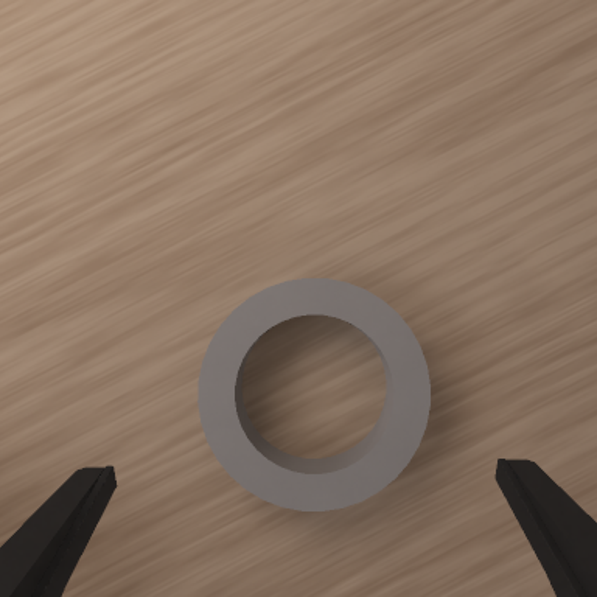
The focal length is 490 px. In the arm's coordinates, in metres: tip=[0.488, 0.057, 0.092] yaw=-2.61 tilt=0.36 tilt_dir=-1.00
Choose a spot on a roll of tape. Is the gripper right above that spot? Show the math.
Roll of tape: pixel (327, 473)
Spot straight below the gripper: (309, 373)
Error right in the picture ≈ 0.008 m
Error up in the picture ≈ -0.044 m
Picture right, in the arm's axes = (cos(yaw), sin(yaw)) = (cos(-2.61), sin(-2.61)) = (-0.862, -0.507)
Picture up, in the arm's axes = (-sin(yaw), cos(yaw)) = (0.507, -0.862)
Move = error right · picture right + error up · picture up = 0.008 · (-0.862, -0.507) + (-0.044) · (0.507, -0.862) = (-0.029, 0.034) m
Target = tip + move = (0.488, 0.057) + (-0.029, 0.034) = (0.459, 0.091) m
Distance to move = √((-0.029)² + 0.034²) = 0.045 m
Lined up (within 0.02 m)? 0.045 ≥ 0.02, so no
